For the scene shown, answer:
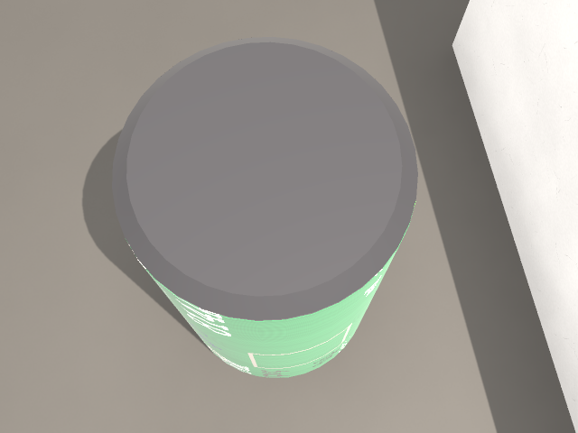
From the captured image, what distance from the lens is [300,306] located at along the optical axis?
139 mm

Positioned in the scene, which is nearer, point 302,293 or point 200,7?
point 302,293

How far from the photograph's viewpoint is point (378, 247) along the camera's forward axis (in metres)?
0.142

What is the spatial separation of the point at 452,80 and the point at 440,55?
1.3 centimetres

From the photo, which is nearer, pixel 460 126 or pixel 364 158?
pixel 364 158

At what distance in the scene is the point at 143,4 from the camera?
0.304m

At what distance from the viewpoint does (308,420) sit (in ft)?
0.811

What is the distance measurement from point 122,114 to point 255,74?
0.147 metres

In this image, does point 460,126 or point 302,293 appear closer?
point 302,293

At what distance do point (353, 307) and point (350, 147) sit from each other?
0.124 feet

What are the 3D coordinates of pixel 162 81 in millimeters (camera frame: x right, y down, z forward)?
(-28, -30, 155)

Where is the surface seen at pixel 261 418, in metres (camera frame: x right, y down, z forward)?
(-0.010, 0.072, 0.247)

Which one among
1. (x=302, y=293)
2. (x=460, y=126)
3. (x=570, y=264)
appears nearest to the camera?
(x=302, y=293)

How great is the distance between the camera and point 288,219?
143 mm

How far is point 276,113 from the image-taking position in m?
0.150

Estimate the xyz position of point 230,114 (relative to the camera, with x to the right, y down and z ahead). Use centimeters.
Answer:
(-1.3, -2.2, 15.0)

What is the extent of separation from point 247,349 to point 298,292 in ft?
0.167

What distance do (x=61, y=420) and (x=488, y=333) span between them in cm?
15.7

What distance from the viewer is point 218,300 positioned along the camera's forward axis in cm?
13.9

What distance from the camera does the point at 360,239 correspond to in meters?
0.141

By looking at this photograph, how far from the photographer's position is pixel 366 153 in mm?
147

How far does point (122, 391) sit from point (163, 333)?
0.081ft

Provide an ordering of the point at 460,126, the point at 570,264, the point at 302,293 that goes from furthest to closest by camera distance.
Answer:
the point at 460,126, the point at 570,264, the point at 302,293
